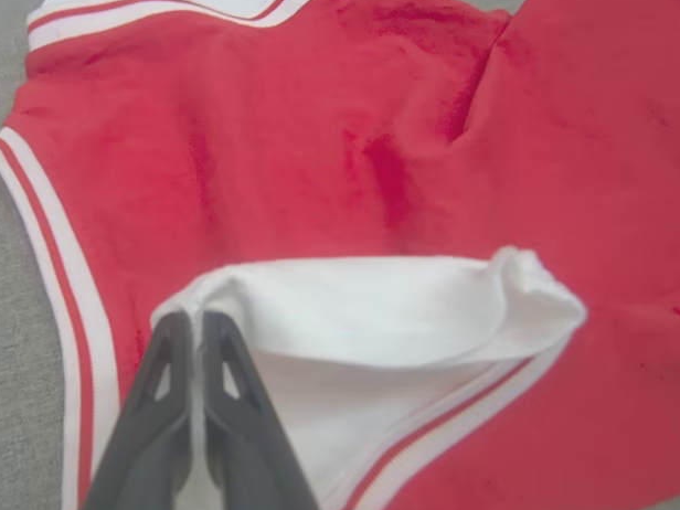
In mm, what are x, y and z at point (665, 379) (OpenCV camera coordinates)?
(104, 41, 200)

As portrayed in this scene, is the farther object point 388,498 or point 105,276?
point 105,276

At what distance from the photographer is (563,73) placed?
0.28 m

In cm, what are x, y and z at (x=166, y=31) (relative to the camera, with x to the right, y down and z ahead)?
(-7.1, -9.3, 21.9)

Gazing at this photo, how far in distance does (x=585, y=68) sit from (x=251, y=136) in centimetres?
17.0

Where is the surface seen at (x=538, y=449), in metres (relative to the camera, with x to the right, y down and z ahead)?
(0.057, 0.058, 0.174)

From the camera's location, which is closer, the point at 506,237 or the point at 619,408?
the point at 619,408

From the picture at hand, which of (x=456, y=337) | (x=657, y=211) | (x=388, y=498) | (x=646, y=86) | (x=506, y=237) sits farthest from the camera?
(x=646, y=86)

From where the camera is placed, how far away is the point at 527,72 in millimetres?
282

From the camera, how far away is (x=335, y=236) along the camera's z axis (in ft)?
0.66

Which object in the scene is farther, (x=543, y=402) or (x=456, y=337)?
(x=543, y=402)

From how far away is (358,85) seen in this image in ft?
0.83

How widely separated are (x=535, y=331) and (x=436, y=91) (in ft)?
0.51

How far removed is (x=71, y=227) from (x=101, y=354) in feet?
0.16

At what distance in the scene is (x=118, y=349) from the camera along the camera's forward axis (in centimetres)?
15.3

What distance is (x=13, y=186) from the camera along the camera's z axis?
0.17 m

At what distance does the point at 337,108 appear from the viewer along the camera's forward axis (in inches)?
9.40

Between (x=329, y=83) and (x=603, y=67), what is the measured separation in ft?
0.43

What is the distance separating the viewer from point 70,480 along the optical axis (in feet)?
0.43

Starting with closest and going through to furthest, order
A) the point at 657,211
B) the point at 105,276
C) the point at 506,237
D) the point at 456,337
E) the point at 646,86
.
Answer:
the point at 456,337
the point at 105,276
the point at 506,237
the point at 657,211
the point at 646,86

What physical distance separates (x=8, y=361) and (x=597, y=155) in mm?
251

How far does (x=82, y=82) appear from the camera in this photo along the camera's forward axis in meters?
0.21

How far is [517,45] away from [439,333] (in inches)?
8.19
